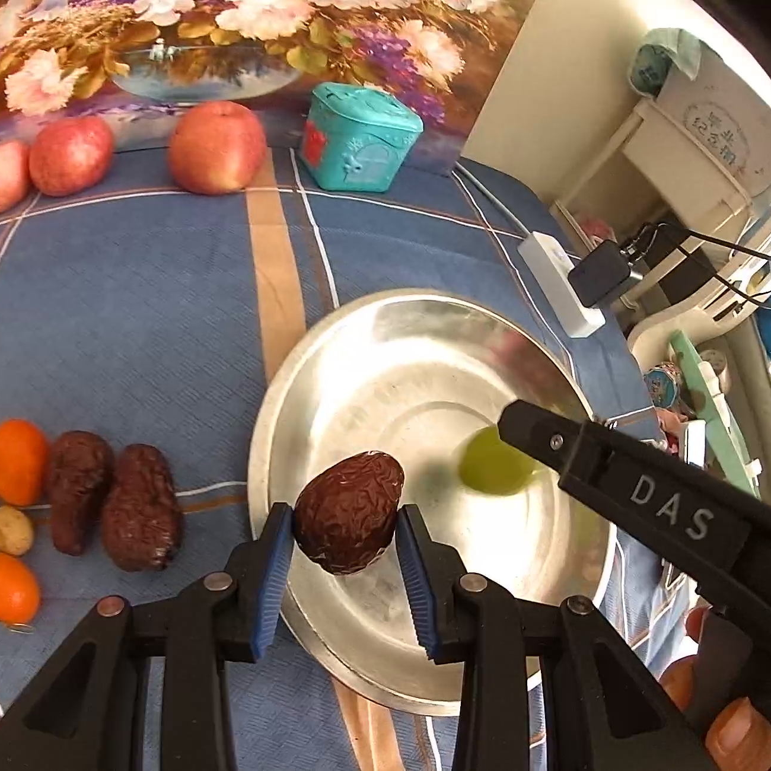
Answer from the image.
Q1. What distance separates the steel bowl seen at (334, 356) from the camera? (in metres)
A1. 0.179m

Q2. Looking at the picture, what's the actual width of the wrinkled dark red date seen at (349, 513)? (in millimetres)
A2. 44mm

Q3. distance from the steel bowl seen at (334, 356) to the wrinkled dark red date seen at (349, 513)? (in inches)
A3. 3.6in

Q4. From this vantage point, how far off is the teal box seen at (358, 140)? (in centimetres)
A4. 21.7cm

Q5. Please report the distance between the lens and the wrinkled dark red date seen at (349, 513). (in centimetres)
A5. 10.8cm

